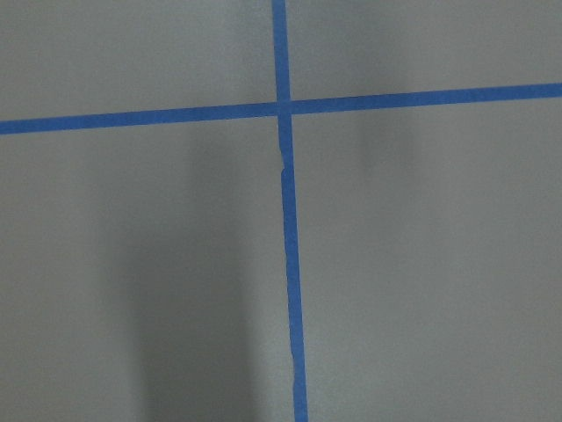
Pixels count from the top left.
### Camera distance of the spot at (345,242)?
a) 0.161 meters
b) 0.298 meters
b) 0.298 meters

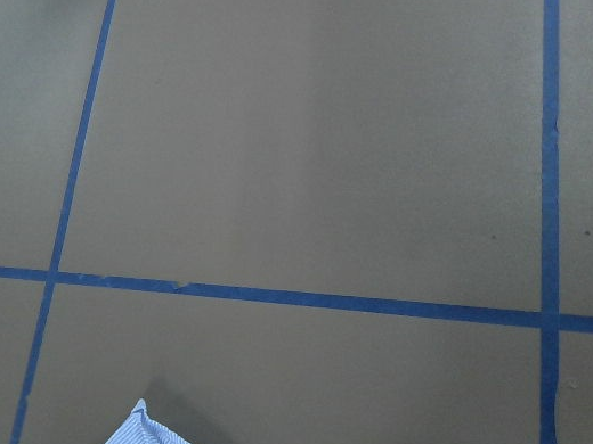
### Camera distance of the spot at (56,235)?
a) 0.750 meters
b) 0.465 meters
b) 0.465 meters

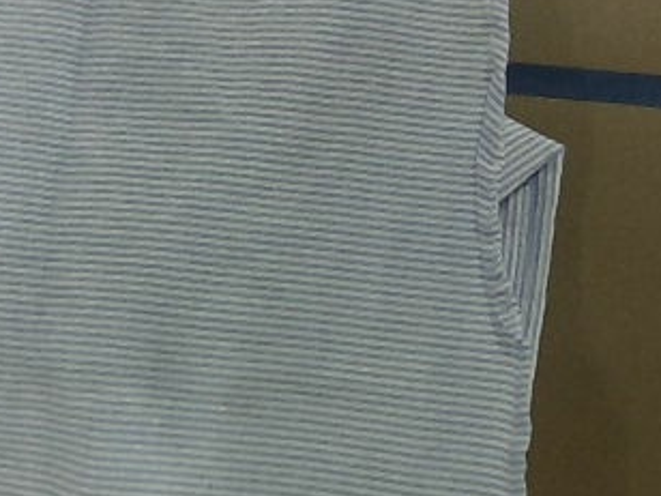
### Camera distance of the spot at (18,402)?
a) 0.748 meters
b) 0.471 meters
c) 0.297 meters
c) 0.297 meters

